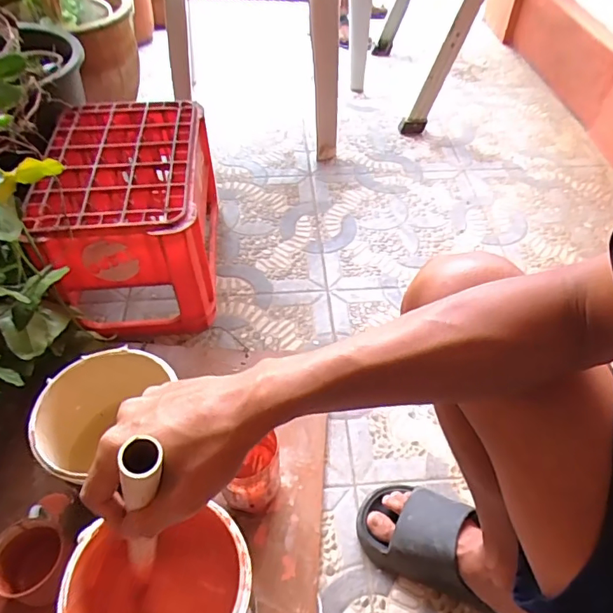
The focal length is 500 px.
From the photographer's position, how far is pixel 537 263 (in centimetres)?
106.0

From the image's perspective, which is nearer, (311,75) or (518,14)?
(311,75)

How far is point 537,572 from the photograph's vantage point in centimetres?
43.9

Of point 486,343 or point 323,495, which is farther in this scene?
point 323,495

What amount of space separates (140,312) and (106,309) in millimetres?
62

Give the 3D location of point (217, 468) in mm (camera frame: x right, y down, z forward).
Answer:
(-52, 94, 290)

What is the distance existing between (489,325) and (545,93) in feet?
5.081

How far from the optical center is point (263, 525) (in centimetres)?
70.2

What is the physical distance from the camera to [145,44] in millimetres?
1753

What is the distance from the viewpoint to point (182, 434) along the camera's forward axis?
0.289 m

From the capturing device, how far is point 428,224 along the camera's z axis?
3.736 ft

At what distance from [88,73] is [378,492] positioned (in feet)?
3.682

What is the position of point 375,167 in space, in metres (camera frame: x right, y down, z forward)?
(0.175, -0.352, 1.270)

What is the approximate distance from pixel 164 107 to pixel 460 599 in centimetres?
95.9

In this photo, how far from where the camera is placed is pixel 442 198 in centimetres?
119.4

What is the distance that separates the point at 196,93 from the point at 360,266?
0.794 m

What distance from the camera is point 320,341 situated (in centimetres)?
92.2

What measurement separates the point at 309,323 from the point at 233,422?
2.170ft

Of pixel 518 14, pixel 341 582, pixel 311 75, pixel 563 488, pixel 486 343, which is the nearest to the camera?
pixel 486 343

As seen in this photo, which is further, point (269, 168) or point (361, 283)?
point (269, 168)

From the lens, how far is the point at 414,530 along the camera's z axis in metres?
0.632

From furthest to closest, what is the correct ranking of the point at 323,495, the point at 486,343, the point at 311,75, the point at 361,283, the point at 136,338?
the point at 311,75 → the point at 361,283 → the point at 136,338 → the point at 323,495 → the point at 486,343

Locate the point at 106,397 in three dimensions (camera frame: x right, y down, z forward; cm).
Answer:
(-28.4, 12.9, 71.1)
